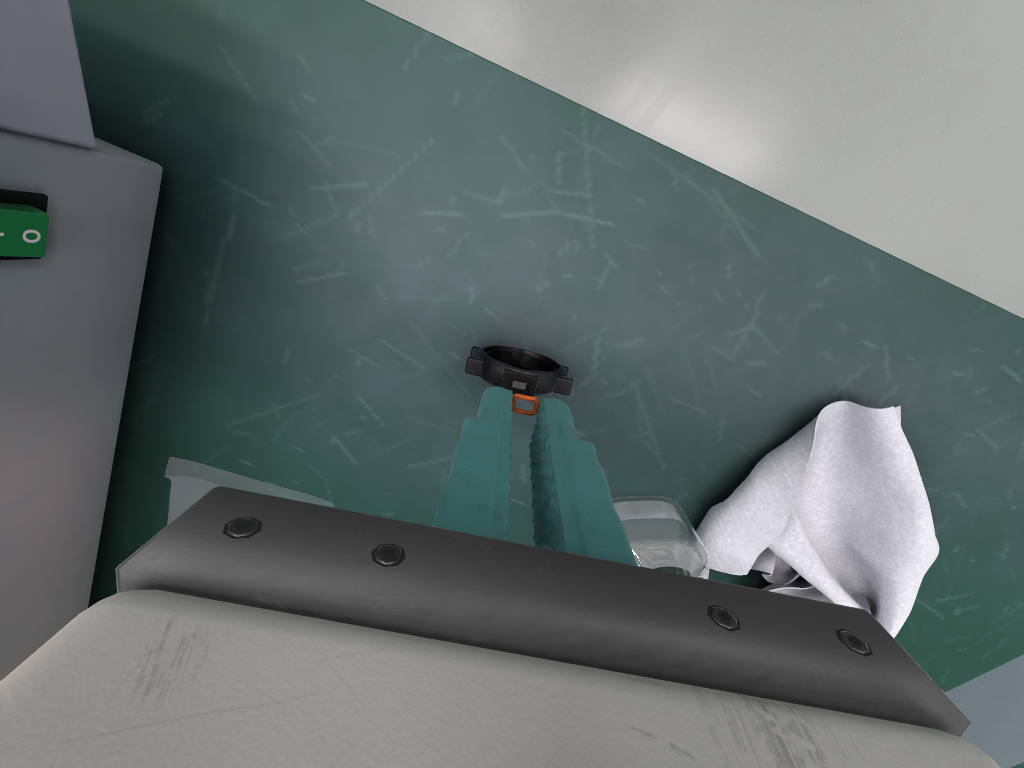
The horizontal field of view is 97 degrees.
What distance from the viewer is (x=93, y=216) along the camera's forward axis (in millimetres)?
183

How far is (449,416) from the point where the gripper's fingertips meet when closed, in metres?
0.083

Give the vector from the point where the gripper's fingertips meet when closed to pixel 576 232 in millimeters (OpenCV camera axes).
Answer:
(29, -91, 43)

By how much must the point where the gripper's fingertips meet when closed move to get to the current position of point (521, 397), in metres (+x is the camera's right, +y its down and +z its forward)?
(0.000, -0.009, -0.005)

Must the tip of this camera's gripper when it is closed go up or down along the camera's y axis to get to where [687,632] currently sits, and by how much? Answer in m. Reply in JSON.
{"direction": "down", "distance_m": 0.020}

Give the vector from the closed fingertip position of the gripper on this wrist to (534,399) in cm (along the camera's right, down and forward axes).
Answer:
(0.5, -0.9, -0.4)

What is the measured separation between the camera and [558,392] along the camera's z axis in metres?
0.218

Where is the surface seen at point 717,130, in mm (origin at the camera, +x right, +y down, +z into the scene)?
(399, -492, 880)

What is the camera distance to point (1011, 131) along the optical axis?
0.875m

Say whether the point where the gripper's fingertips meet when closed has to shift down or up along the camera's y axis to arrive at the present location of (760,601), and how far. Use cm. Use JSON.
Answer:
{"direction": "down", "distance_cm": 2.0}

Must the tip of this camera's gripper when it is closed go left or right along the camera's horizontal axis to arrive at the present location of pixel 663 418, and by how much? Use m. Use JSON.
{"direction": "right", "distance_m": 0.082}

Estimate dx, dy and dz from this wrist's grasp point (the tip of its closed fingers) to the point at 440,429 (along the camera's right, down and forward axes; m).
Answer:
(-0.045, 0.011, 0.076)

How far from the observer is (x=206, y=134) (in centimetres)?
21.7

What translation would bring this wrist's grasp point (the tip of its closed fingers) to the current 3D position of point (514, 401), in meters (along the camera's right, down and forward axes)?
(-0.003, -0.008, -0.004)

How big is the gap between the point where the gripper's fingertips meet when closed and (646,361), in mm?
98

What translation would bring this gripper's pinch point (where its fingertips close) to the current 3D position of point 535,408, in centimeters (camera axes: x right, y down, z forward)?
(0.6, -0.5, -0.3)

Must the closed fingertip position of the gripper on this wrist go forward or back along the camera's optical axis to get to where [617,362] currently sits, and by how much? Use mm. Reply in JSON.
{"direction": "forward", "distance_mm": 63}
